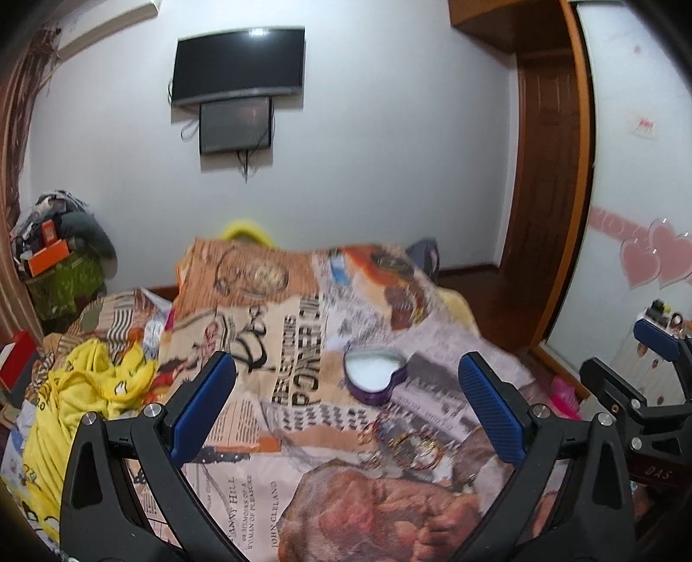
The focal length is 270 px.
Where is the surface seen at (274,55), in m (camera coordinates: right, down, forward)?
(-0.384, -1.190, 1.005)

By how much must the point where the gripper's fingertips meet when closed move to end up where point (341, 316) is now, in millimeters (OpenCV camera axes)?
(-11, 41, 394)

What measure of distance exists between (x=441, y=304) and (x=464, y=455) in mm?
461

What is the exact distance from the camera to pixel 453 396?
34.3 centimetres

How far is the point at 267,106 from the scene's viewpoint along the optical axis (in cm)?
113.7

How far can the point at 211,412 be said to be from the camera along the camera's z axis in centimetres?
8.3

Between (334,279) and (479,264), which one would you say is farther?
(479,264)

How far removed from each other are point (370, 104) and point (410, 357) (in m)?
1.482

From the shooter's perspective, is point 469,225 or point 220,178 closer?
point 220,178

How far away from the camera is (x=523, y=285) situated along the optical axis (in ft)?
6.034

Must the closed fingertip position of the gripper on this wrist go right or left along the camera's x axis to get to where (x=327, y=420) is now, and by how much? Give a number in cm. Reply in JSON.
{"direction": "left", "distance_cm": 2.5}

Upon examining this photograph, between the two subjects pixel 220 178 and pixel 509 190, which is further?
pixel 509 190

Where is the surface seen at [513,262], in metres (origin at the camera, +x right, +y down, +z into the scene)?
(1.419, -0.137, 1.947)

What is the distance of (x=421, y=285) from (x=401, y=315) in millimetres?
218

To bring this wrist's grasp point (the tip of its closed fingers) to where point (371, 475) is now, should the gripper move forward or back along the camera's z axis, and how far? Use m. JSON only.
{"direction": "forward", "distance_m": 0.107}

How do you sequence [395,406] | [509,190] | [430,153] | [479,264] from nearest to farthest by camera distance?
[395,406] < [430,153] < [509,190] < [479,264]

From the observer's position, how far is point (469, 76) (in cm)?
138.5

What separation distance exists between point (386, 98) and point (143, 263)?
5.935 feet

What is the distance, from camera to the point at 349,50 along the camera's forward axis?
114.7 cm

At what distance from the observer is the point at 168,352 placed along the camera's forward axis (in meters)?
0.516

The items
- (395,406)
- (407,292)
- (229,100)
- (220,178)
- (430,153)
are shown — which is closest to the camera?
(395,406)

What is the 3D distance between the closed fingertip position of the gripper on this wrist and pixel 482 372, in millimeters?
67

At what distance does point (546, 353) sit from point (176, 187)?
7.278ft

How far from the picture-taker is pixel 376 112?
4.491ft

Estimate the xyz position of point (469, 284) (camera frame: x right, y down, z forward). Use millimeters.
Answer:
(992, 51, 1990)

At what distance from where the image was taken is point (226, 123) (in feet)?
3.629

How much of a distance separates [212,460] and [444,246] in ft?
6.559
